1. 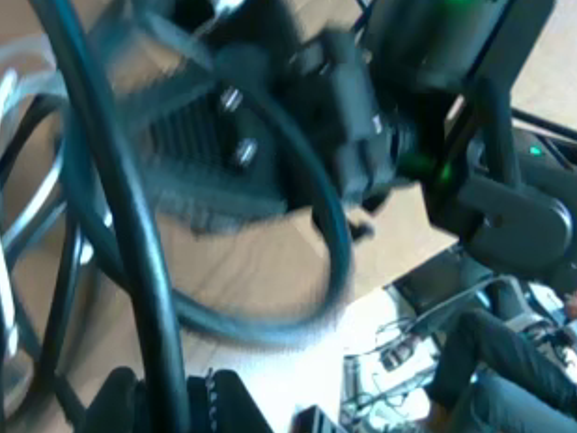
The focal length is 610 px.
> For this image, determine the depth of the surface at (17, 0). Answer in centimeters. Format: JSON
{"result_cm": 66.2}
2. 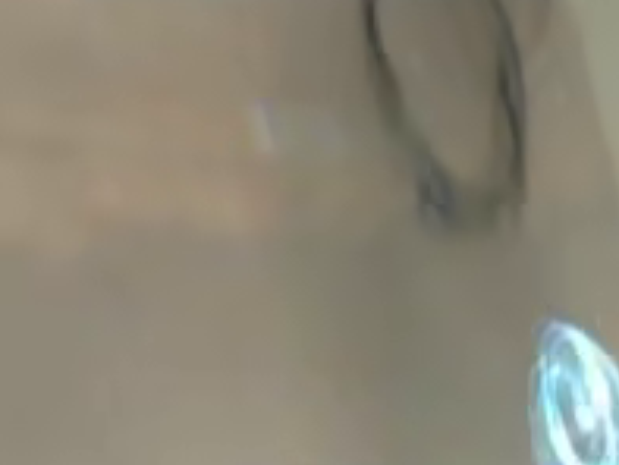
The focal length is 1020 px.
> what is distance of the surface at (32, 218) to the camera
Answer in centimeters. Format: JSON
{"result_cm": 33.7}
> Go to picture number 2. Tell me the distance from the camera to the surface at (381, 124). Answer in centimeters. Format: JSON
{"result_cm": 59.5}
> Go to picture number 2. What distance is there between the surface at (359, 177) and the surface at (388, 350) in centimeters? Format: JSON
{"result_cm": 9.1}
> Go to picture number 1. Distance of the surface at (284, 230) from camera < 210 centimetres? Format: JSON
{"result": true}
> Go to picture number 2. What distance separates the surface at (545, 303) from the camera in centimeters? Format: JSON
{"result_cm": 75.0}
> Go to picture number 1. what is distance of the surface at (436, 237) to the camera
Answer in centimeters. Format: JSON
{"result_cm": 95.7}
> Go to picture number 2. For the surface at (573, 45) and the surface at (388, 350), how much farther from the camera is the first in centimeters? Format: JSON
{"result_cm": 41.8}
